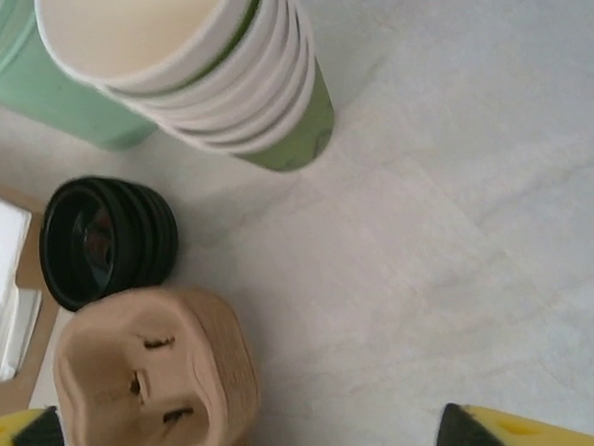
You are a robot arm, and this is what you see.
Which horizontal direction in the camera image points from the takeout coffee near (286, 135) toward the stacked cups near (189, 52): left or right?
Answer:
Left.
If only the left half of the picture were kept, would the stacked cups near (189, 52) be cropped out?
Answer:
No.
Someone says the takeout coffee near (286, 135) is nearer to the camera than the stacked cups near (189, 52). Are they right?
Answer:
No.
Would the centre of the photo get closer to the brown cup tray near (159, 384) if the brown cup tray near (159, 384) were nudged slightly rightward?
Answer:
Yes.
